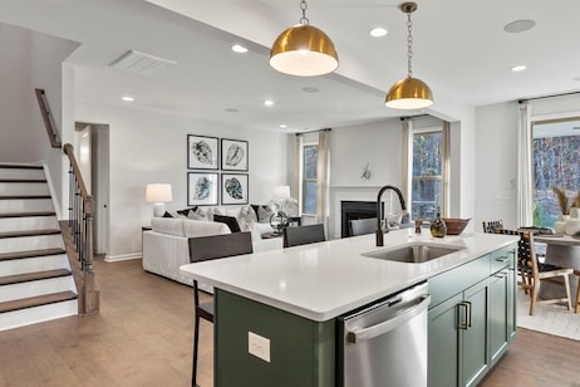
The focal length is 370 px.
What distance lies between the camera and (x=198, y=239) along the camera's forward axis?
2.05 meters

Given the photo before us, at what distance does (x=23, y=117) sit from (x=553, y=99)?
818 centimetres

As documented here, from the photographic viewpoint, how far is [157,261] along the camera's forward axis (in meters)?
5.50

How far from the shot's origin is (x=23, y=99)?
20.5 feet

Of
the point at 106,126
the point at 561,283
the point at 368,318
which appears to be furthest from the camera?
the point at 106,126

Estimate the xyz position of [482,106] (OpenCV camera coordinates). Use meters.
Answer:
(3.26, -1.47, 5.96)

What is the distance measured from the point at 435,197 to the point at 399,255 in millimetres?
4642

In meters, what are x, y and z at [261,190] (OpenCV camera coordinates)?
(-0.64, -0.07, 9.06)

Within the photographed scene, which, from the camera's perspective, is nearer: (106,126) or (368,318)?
(368,318)

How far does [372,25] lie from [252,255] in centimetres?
236

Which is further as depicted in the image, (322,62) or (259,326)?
(322,62)

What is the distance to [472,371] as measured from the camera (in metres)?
2.03

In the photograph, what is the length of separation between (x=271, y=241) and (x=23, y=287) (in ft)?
8.81

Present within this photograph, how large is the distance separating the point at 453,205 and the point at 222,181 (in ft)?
16.0

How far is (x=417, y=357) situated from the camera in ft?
4.88

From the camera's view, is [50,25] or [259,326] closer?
[259,326]

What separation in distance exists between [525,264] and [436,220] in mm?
1664

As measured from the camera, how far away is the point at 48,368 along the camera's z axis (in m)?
2.78

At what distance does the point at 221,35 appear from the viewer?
9.28 feet

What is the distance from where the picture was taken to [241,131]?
8734 millimetres

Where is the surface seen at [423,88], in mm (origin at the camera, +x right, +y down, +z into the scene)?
(980, -762, 2622)

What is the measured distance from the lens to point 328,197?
848cm

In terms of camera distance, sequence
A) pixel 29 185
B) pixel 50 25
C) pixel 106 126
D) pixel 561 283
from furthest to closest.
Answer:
pixel 106 126
pixel 29 185
pixel 561 283
pixel 50 25
